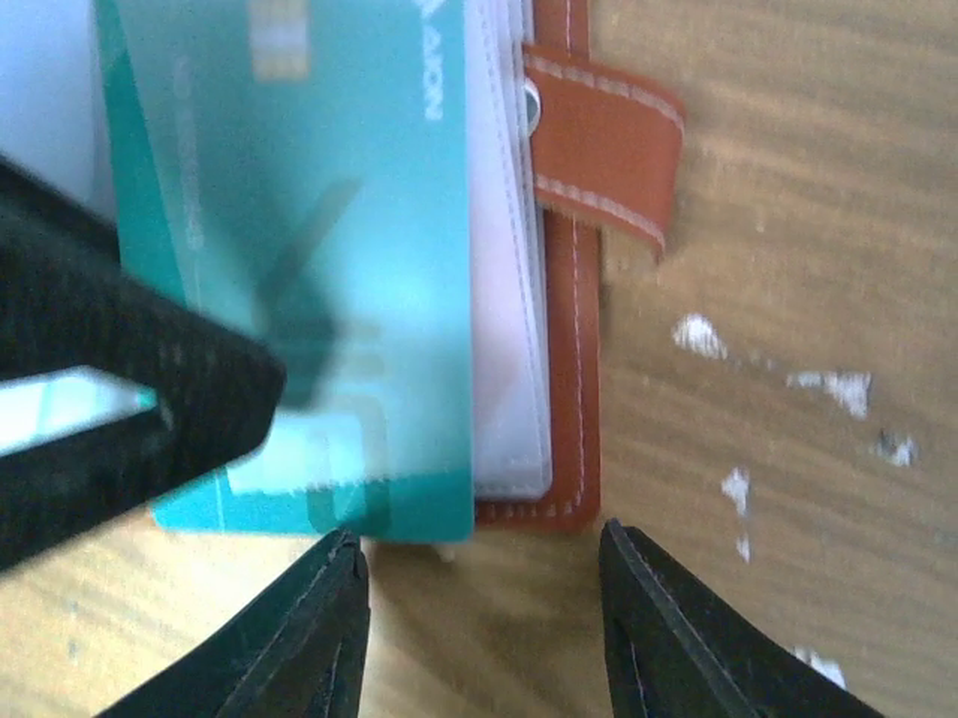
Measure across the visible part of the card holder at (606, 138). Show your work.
Real span ≈ 7.2 cm
Edge pixels: (557, 529), (606, 68)
Apparent span = √((606 - 557)² + (529 - 68)²) = 464 px
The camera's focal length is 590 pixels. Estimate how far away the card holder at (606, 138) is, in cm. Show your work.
Depth = focal length · real span / apparent span = 590 · 7.2 / 464 = 9.2 cm
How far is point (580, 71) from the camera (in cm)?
8.6
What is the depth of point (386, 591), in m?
0.102
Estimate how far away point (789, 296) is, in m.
0.095
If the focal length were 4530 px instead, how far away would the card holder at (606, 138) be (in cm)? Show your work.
Depth = focal length · real span / apparent span = 4530 · 7.2 / 464 = 70.3 cm
